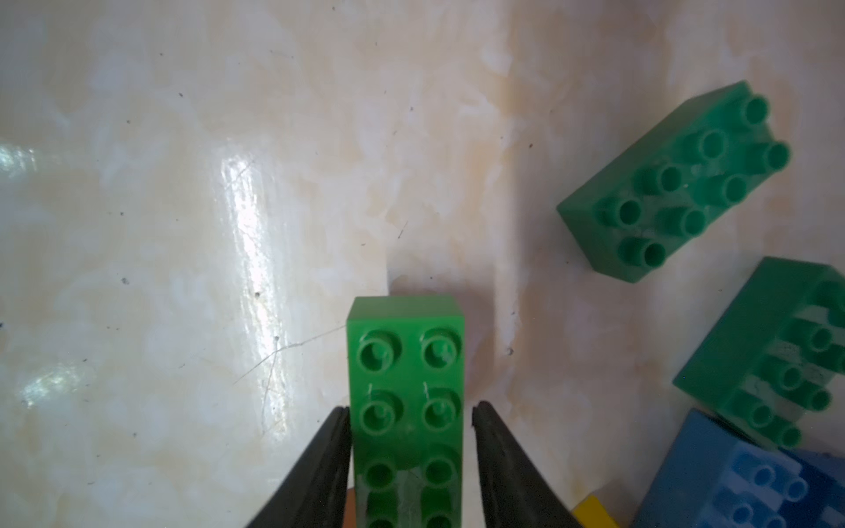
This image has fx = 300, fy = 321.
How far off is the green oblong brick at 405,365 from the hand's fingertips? 3.0 centimeters
